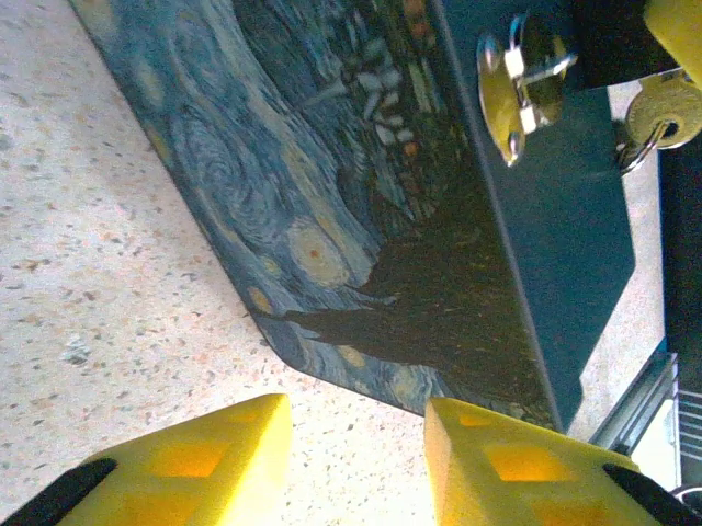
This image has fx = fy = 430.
Which is farther out, the spot at (x=482, y=310) or the spot at (x=76, y=473)?
1) the spot at (x=482, y=310)
2) the spot at (x=76, y=473)

1

Quick sanity check: the spot at (x=410, y=322) more than 3 in out from the camera?
1) No
2) Yes

2

Can you tell how far the spot at (x=440, y=52) is from the camera?
1) 4.1 in
2) 2.6 in

2

